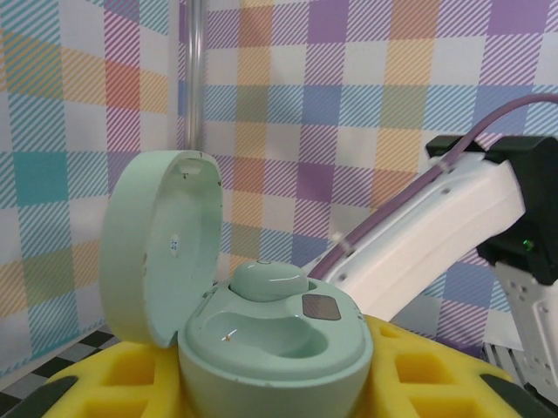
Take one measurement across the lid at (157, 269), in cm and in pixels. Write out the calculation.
Real size ≈ 3.8 cm
Endpoints: (149, 343), (170, 150)
Apparent size = √((170 - 149)² + (343 - 150)²) = 194 px
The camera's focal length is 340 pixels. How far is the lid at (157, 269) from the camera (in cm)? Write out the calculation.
Depth = focal length × real size / apparent size = 340 × 3.8 / 194 = 6.7 cm
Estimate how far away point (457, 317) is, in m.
0.72
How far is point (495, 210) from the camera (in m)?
0.23
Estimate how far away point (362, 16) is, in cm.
71.6
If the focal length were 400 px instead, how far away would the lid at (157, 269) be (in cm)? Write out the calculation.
Depth = focal length × real size / apparent size = 400 × 3.8 / 194 = 7.8 cm
